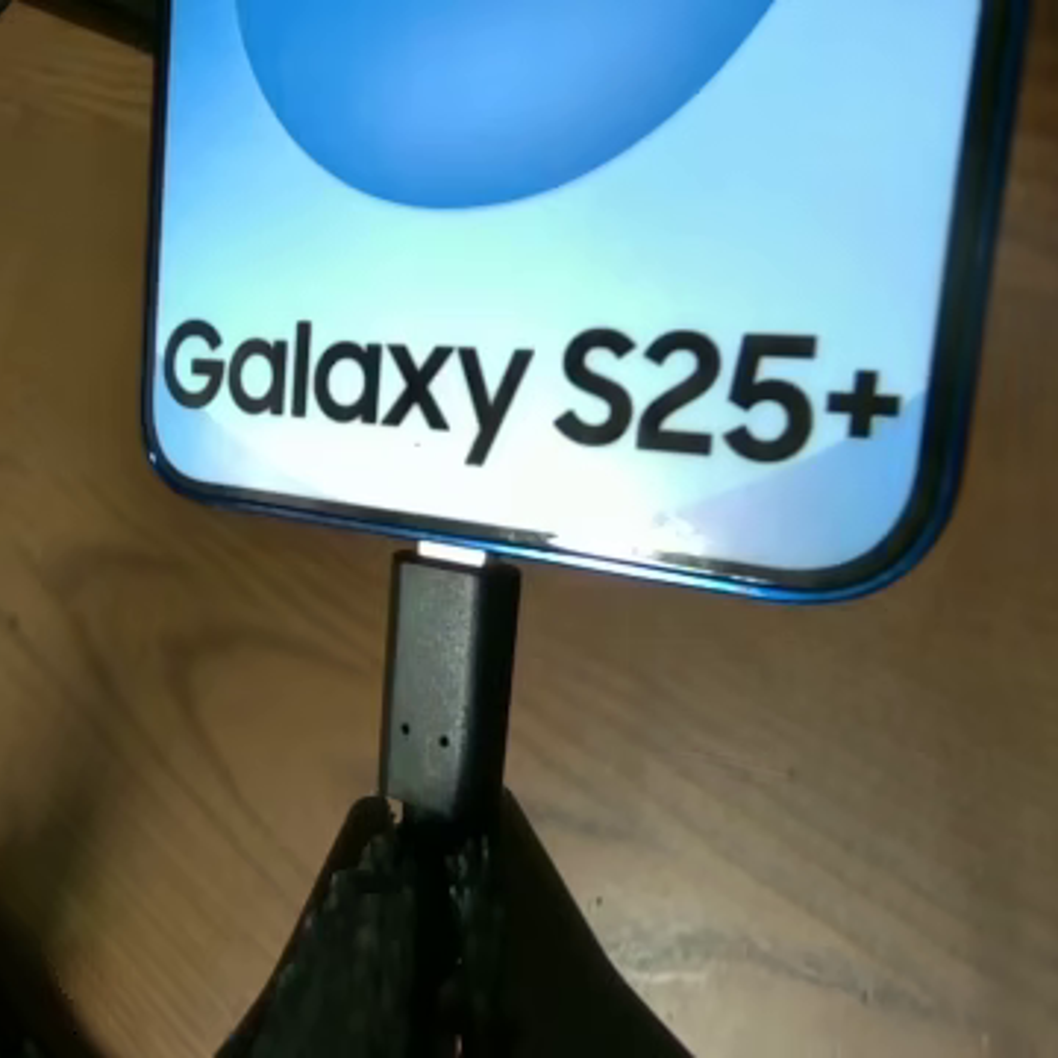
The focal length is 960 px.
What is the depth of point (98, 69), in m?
0.52
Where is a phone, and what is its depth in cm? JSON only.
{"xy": [571, 236], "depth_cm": 7.6}
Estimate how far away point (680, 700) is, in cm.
27.9
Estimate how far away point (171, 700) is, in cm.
39.4
